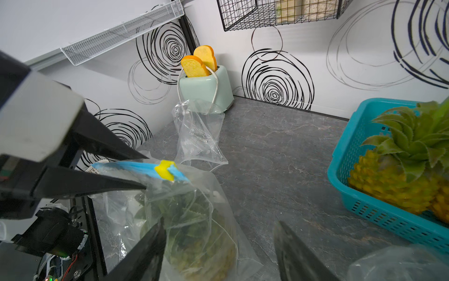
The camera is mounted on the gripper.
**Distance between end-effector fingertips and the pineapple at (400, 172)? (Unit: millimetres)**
278

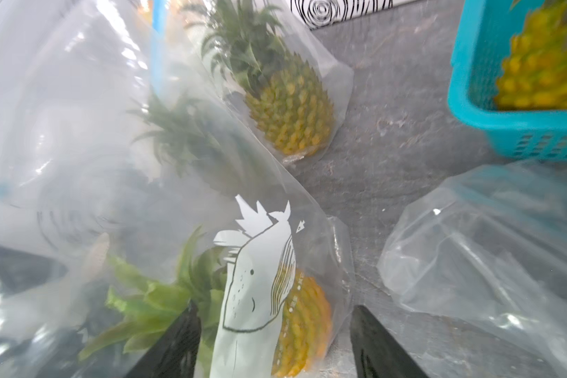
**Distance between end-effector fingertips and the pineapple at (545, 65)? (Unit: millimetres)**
244

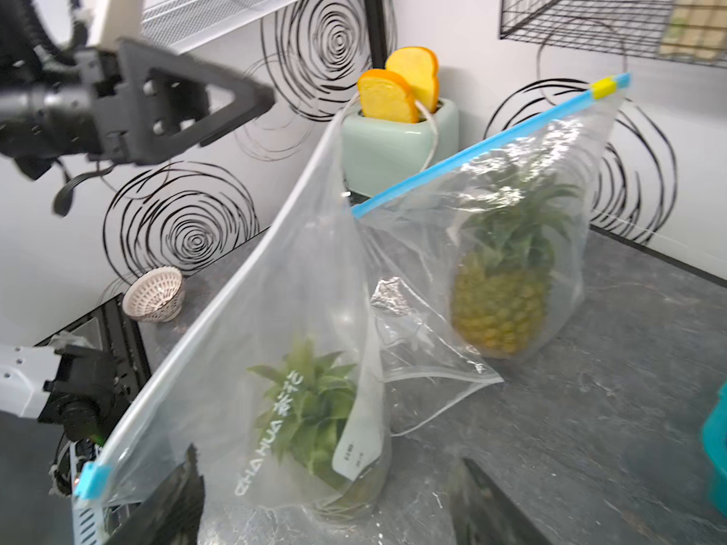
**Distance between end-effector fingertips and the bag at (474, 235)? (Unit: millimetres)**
308

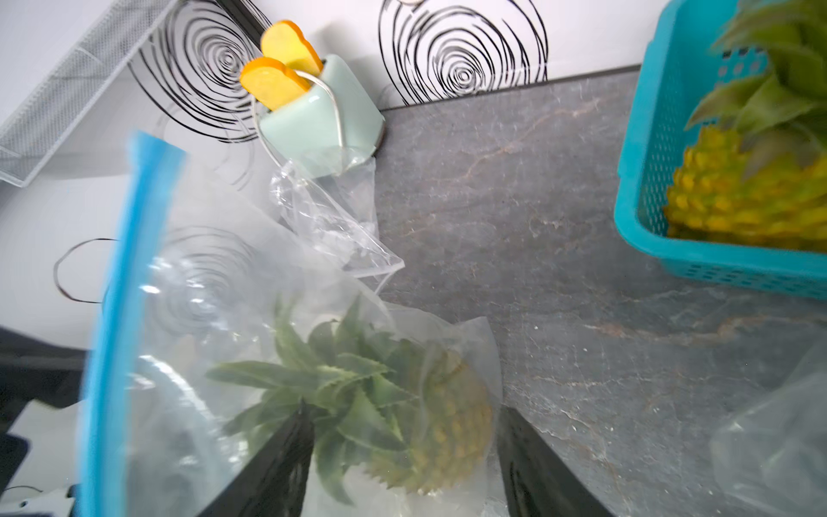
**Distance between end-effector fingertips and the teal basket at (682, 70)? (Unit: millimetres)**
390

